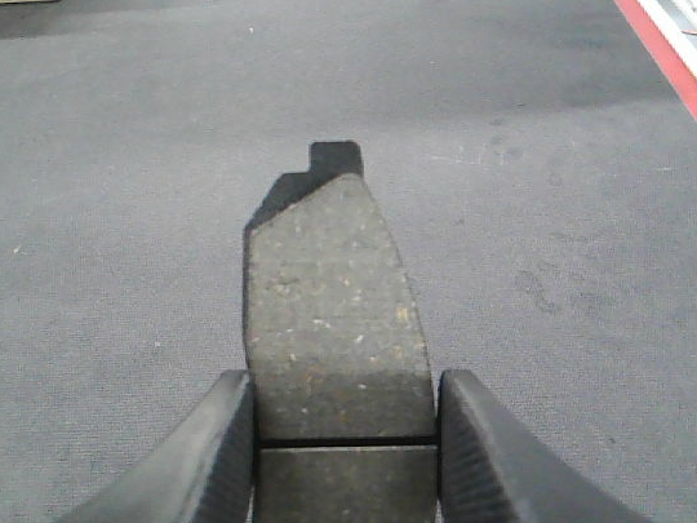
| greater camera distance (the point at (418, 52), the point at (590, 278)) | The point at (418, 52). |
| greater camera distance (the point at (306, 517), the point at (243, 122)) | The point at (243, 122). |
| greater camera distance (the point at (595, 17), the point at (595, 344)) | The point at (595, 17). |
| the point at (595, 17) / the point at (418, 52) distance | 21.8 centimeters. |
